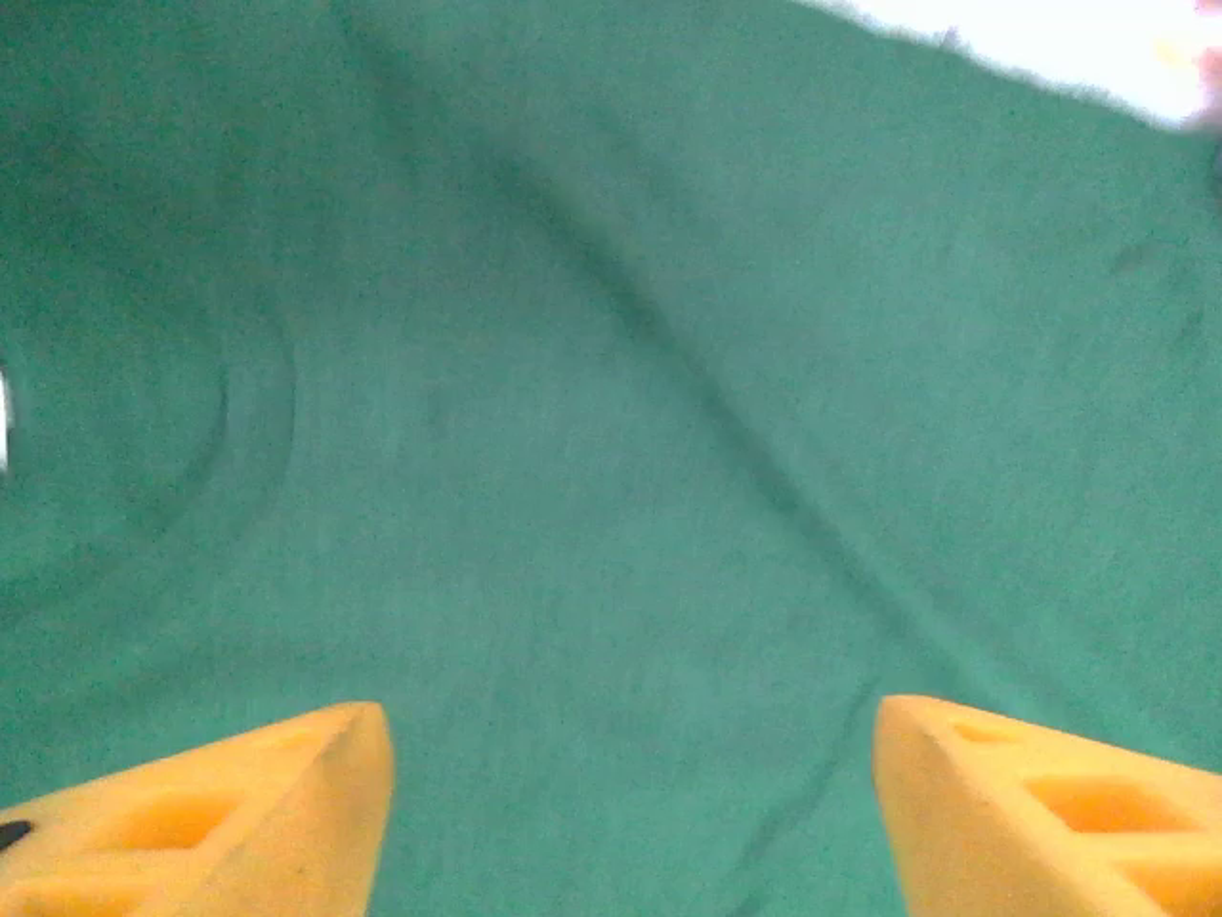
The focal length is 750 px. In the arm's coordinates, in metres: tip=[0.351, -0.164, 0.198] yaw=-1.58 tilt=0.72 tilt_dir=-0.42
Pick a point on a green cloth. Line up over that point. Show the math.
Green cloth: at (621, 390)
Where the gripper would land: (457, 654)
Offset right in the image ≈ 0.061 m
Offset up in the image ≈ 0.102 m
Image right, in the arm's axes = (cos(yaw), sin(yaw)) = (cos(-1.58), sin(-1.58)) = (-0.009, -1.000)
Image up, in the arm's axes = (-sin(yaw), cos(yaw)) = (1.000, -0.009)
Move = offset right · image right + offset up · image up = 0.061 · (-0.009, -1.000) + 0.102 · (1.000, -0.009) = (0.101, -0.062) m
New position = tip + move = (0.351, -0.164) + (0.101, -0.062) = (0.452, -0.226) m
Distance to move = √(0.101² + (-0.062)²) = 0.119 m
Lined up to begin with (within 0.02 m)? 0.119 ≥ 0.02, so no
